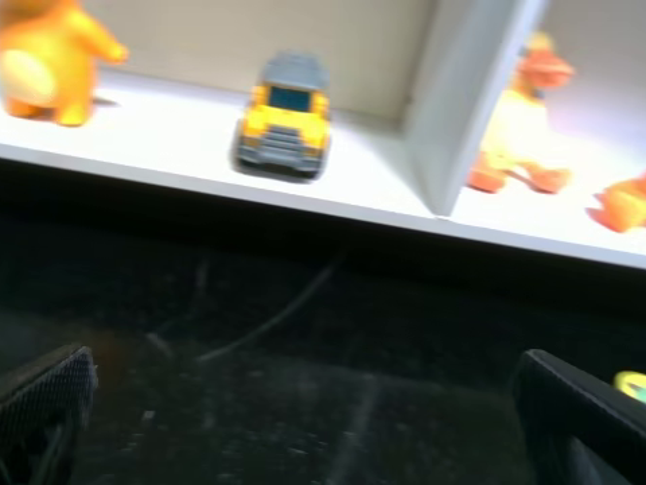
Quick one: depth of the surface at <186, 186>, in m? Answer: About 0.284 meters.
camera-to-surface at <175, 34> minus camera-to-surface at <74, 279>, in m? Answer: The surface at <175, 34> is 0.102 meters farther back.
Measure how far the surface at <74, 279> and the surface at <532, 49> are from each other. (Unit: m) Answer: Looks like 0.384 meters.
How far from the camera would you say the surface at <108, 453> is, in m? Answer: 0.213 meters.
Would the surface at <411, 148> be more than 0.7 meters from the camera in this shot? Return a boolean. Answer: false
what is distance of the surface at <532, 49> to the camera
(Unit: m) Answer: About 0.341 meters from the camera.
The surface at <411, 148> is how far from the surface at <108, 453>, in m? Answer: I get 0.316 meters.
